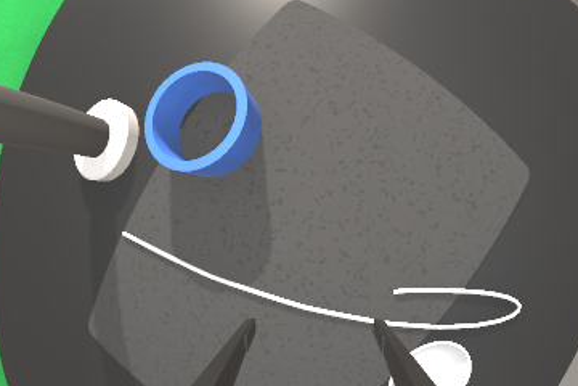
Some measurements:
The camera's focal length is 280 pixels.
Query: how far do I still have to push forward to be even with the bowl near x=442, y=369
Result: Close to 3.0 inches.
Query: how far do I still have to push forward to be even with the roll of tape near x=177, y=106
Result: Close to 3.4 inches.
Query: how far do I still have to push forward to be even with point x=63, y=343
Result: Close to 3.9 inches.
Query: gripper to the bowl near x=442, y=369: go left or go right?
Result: From what I can see, right.
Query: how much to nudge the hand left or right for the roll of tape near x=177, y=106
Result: My estimate is 5.0 inches to the left.
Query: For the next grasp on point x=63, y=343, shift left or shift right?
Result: Pretty sure it's left.
